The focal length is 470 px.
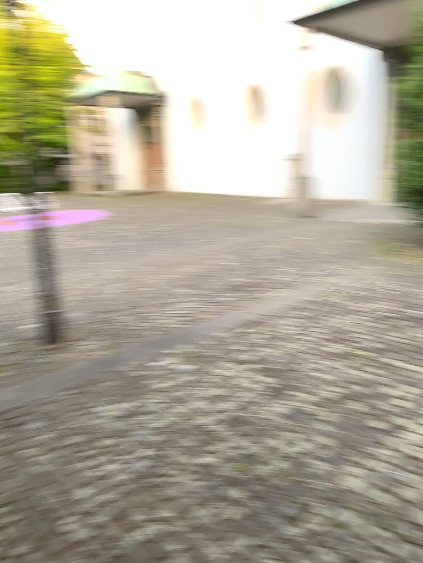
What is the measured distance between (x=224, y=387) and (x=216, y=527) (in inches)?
50.8

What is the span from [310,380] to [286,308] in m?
1.63

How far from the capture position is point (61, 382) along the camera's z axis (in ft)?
11.2

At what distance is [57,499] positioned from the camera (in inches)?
86.3

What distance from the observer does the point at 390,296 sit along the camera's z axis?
16.0 feet

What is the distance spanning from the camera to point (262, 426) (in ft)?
8.77

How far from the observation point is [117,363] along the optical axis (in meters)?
3.74

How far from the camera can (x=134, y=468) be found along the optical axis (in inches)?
93.5

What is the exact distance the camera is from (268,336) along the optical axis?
407 centimetres

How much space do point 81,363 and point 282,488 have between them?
215cm

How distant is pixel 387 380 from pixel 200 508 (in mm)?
1652

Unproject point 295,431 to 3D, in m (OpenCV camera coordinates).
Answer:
(0.46, 0.84, 2.61)

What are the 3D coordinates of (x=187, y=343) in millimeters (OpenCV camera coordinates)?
(-218, 550, 4074)

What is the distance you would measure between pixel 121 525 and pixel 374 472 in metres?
1.18

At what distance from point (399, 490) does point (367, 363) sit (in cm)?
138

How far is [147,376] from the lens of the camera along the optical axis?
345cm

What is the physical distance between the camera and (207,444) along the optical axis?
2.54 metres

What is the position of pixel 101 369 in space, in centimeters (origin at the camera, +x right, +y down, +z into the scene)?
(-85, 69, 361)
